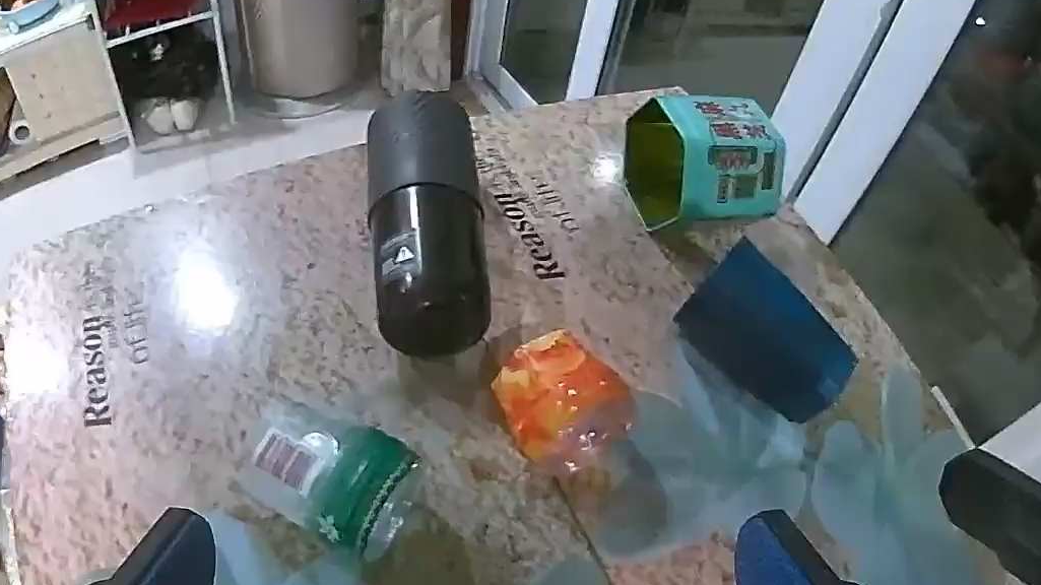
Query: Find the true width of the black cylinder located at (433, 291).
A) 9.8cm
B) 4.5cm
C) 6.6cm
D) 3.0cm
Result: C
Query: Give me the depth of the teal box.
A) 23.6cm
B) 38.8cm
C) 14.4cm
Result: B
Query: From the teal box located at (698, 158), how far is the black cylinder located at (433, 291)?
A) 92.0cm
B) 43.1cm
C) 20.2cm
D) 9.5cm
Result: C
